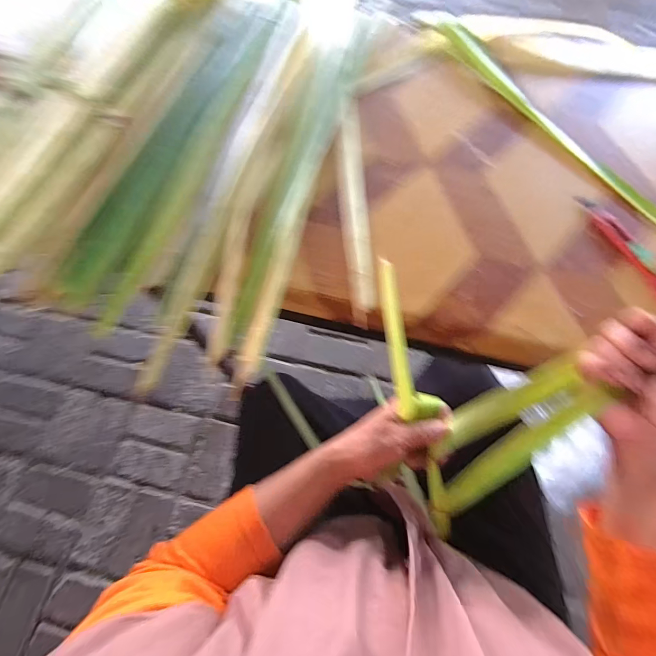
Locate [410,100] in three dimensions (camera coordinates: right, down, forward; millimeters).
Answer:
(131, -360, 553)

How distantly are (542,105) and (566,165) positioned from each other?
143mm

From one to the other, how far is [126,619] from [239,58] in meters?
0.695

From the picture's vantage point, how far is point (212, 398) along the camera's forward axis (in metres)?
1.096

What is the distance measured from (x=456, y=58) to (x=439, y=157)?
217 mm

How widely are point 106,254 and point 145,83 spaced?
0.287 meters

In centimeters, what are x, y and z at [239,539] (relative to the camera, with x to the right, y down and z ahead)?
(-7.9, 19.1, 33.3)

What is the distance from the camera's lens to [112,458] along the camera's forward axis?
105.4cm

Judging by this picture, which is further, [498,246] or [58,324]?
[58,324]

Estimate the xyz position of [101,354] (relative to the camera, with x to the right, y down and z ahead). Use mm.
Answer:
(-713, 83, 1150)

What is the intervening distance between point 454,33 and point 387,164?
314 millimetres

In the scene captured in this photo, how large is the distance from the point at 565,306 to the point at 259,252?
35.8cm

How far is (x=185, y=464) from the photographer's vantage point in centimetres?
103.9

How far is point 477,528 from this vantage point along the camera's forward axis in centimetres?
44.3

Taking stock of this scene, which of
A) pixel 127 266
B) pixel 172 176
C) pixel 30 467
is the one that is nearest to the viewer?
pixel 127 266

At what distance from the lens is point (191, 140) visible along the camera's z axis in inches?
19.94

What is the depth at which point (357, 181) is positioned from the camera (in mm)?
483

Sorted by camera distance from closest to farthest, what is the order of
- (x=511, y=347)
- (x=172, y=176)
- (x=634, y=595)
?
(x=634, y=595)
(x=511, y=347)
(x=172, y=176)

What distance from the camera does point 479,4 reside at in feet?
6.195

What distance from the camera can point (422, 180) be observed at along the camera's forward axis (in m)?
0.488

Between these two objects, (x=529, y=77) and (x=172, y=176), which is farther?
(x=529, y=77)

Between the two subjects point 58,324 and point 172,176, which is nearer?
point 172,176

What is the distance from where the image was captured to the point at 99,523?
0.981 meters
